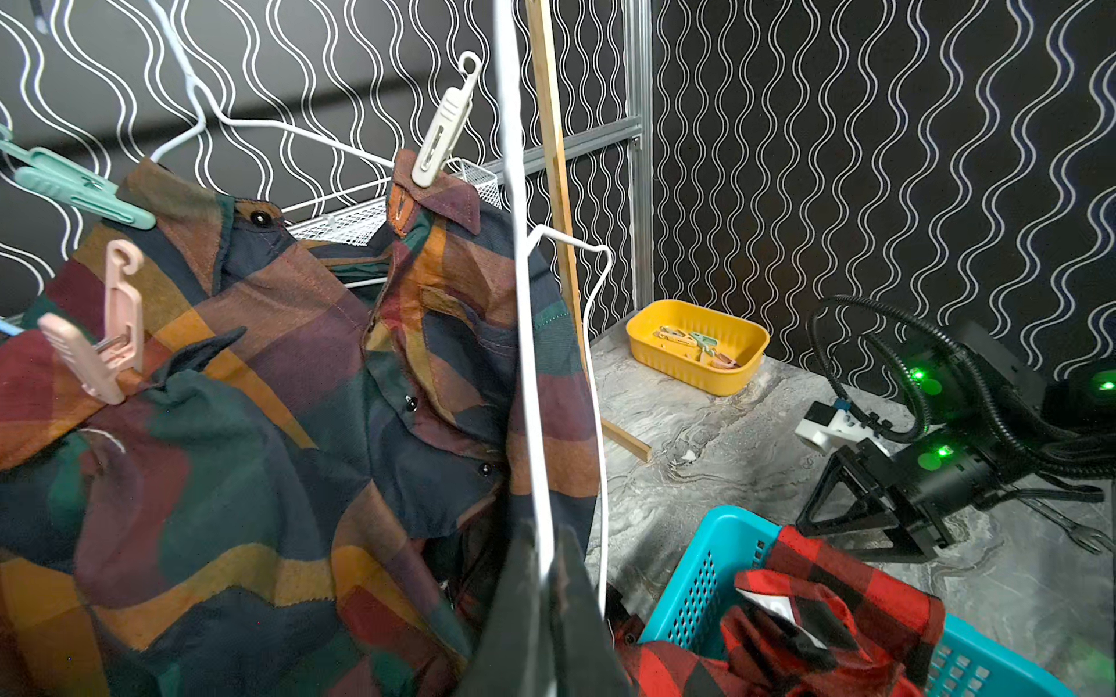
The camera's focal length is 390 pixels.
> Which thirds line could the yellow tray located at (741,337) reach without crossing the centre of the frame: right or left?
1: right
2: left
1: right
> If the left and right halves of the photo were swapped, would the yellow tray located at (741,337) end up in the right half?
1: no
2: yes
1: no
